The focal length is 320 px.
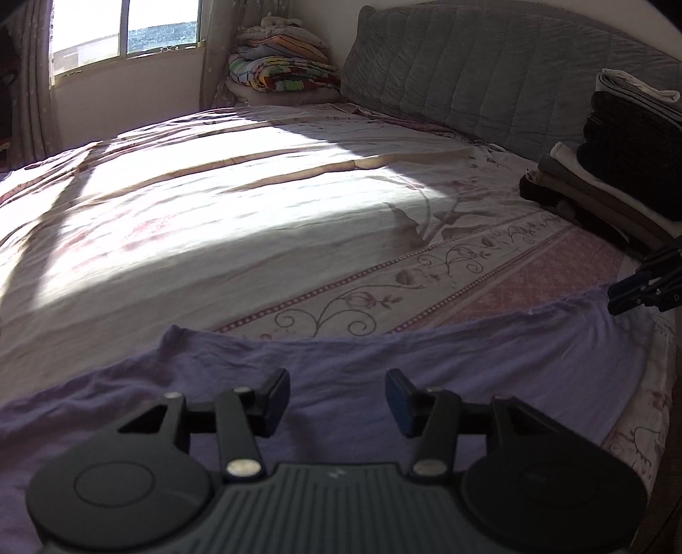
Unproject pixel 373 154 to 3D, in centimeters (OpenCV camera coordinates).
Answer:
(8.1, -32.5, 65.4)

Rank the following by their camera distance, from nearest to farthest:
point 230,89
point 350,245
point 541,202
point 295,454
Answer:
point 295,454, point 350,245, point 541,202, point 230,89

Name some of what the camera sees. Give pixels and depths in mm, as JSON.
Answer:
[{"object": "bed", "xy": [255, 222], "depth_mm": 351}, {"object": "purple garment", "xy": [426, 362], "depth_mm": 197}, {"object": "grey headboard", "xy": [489, 72], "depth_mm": 876}]

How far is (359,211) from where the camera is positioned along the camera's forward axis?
1.300 ft

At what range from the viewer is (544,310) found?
0.250m

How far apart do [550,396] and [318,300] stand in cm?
18.8

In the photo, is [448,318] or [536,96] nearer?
[448,318]

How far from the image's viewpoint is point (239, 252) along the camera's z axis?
298mm

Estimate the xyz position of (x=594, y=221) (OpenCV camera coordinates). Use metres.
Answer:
(0.500, -0.152, 0.453)

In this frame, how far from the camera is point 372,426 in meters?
0.159

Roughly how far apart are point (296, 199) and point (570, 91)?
1030 mm

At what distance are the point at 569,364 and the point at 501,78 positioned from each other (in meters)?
1.172

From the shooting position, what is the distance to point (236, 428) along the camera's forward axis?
76 millimetres

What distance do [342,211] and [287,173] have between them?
165 mm

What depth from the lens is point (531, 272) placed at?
1.028ft

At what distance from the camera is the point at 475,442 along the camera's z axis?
5.92 inches

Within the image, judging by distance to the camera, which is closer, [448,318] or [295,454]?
[295,454]

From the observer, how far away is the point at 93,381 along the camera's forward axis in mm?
151
